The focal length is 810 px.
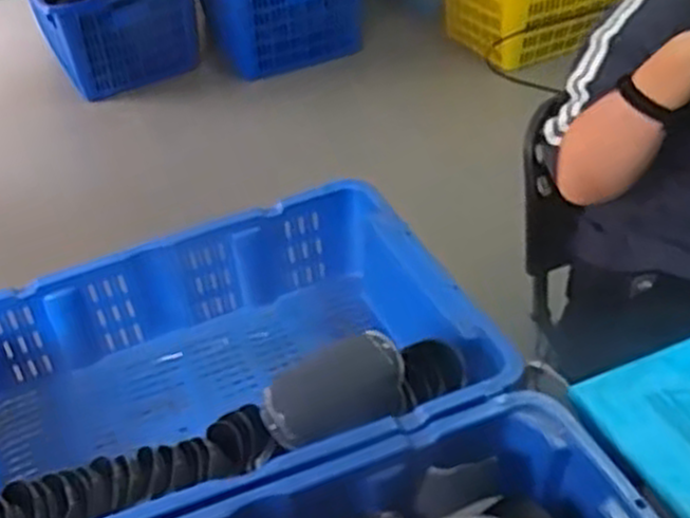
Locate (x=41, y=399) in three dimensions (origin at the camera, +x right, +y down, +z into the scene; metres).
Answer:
(-0.450, 0.208, 1.154)

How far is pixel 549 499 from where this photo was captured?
886 mm

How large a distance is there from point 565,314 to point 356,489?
73.4cm

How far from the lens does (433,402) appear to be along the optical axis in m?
0.896

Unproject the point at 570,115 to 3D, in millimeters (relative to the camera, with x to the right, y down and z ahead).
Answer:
(314, -204, 1211)

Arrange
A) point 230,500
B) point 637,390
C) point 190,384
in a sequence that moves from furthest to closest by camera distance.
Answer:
1. point 190,384
2. point 637,390
3. point 230,500

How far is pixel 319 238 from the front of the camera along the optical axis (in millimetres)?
1227

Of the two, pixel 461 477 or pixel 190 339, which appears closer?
pixel 461 477

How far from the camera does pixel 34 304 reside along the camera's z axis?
1106mm

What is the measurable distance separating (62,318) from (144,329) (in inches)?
4.93

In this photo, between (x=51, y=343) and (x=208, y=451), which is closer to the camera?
(x=208, y=451)

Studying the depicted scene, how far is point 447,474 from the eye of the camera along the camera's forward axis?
0.859 m

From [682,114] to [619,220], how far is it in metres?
0.215

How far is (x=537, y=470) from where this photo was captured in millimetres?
899

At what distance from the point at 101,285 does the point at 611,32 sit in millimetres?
815

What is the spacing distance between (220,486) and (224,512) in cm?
2.9

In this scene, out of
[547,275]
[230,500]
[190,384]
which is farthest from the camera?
[547,275]

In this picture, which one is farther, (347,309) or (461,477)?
(347,309)

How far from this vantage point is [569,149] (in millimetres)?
1178

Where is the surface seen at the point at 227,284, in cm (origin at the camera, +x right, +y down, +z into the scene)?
(-17.8, 3.9, 120.5)

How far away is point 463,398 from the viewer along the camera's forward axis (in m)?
0.898

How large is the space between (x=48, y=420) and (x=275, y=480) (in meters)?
0.461

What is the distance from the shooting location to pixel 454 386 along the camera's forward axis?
930 millimetres
